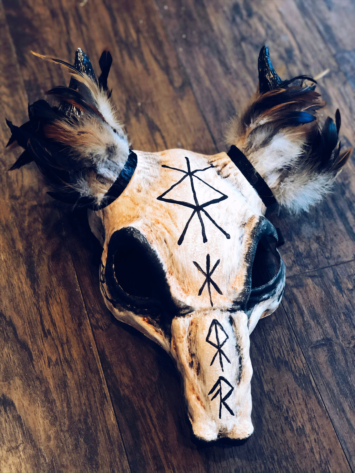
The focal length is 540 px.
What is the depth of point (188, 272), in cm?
45.3
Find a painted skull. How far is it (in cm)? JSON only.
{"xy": [189, 222], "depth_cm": 46.2}
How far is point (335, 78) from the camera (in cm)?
67.4
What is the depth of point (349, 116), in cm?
65.5
